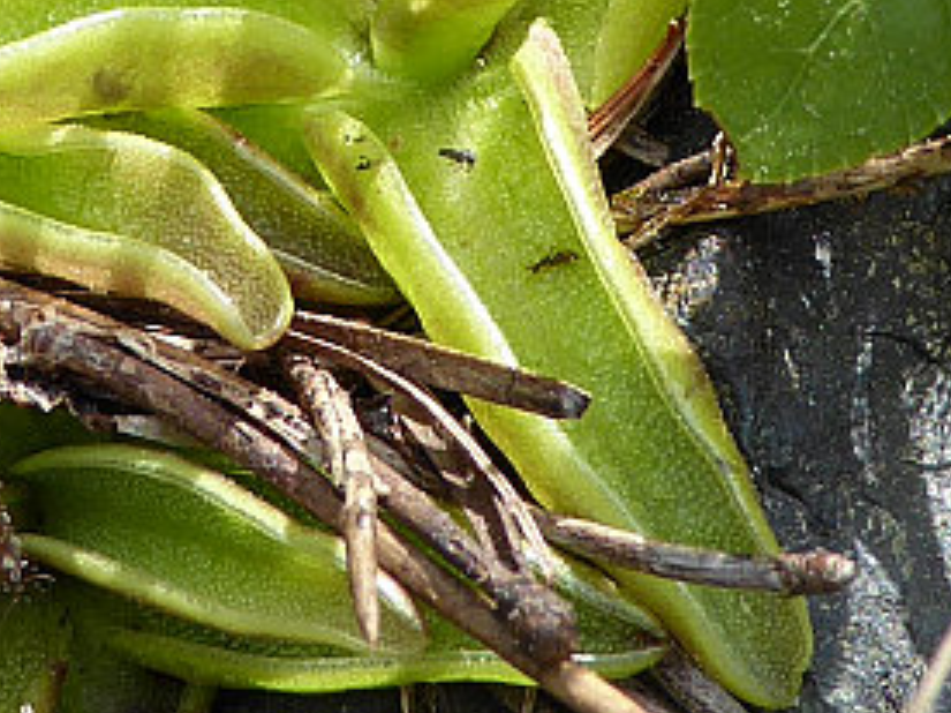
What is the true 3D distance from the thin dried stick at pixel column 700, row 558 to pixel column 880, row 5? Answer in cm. 2.3 cm
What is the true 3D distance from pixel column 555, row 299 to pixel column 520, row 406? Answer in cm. 0.8 cm
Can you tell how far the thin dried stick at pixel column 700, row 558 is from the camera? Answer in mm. 121 mm
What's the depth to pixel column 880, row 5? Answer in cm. 12.8 cm
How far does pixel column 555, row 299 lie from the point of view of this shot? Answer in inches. 5.1 in
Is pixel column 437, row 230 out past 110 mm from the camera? Yes
